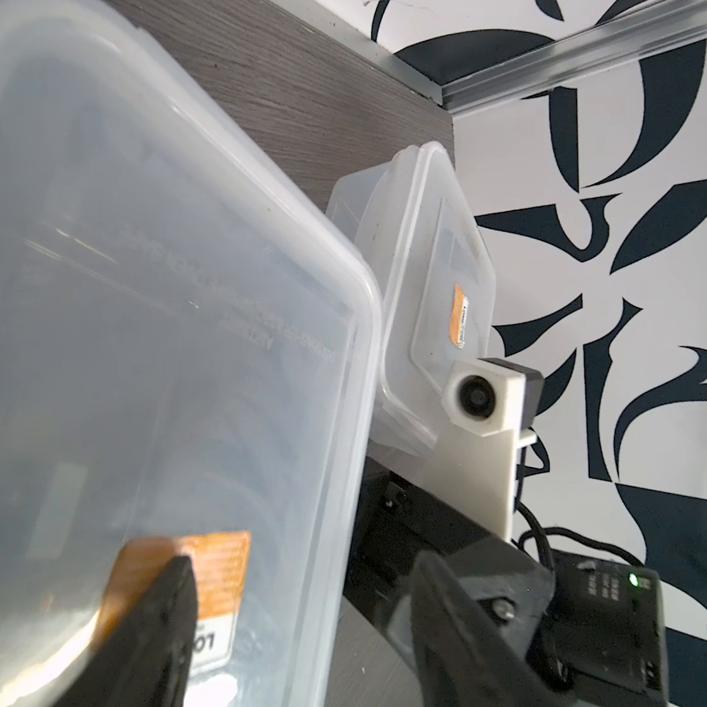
1. Looking at the gripper, is the orange sticker at (461, 300) off to its left or its right?
Right.
2. With depth held fixed, what translation aligns the gripper with the lid at (419, 242)? (in inches) Round it.
3 in to the right / 1 in up.
3. How much farther forward along the gripper's pointing direction is the lid at (419, 242) than the fingertips? (in inches) Round it.
8 in.
4. Along the approach direction, how far is the orange sticker at (461, 300) past the fingertips? (in inches) Round it.
9 in.
